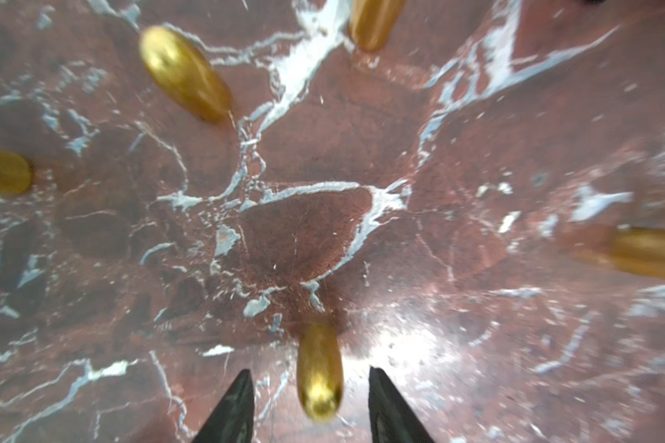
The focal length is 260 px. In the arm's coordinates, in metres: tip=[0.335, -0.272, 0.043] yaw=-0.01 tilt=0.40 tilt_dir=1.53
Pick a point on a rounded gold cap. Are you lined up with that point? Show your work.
Rounded gold cap: pixel (319, 375)
Spot straight below the gripper: (311, 379)
Error right in the image ≈ 0.003 m
Error up in the image ≈ 0.004 m
Image right, in the arm's axes = (cos(yaw), sin(yaw)) = (cos(-0.01), sin(-0.01)) = (1.000, -0.010)
Image up, in the arm's axes = (-sin(yaw), cos(yaw)) = (0.010, 1.000)
Move = error right × image right + error up × image up = 0.003 × (1.000, -0.010) + 0.004 × (0.010, 1.000) = (0.003, 0.004) m
Target = tip + move = (0.335, -0.272) + (0.003, 0.004) = (0.338, -0.268) m
Length of the move = √(0.003² + 0.004²) = 0.005 m
Lined up (within 0.02 m)? 0.005 < 0.02, so yes
